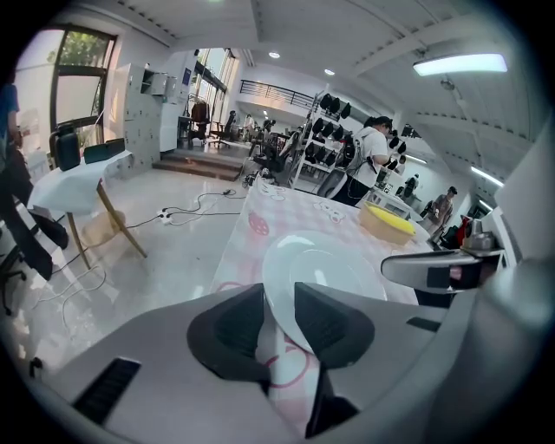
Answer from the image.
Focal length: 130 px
- Camera distance of the spot at [264, 197] (m)?
- approximately 0.26 m
- What's nearer the camera in this picture, the spot at [298, 153] or the spot at [192, 117]?
- the spot at [298, 153]
- From where the camera is, is the spot at [281, 182] the more distant one compared to the spot at [273, 205]? Answer yes or no.
- yes
- camera to the spot at [316, 102] distance pls
Give it in m.
- approximately 1.86 m
- Tell me the distance between the camera and the spot at [286, 154]. Give it in m.
- approximately 2.30 m
- distance from the spot at [264, 197] to the spot at [192, 117] (m)?
- approximately 5.10 m
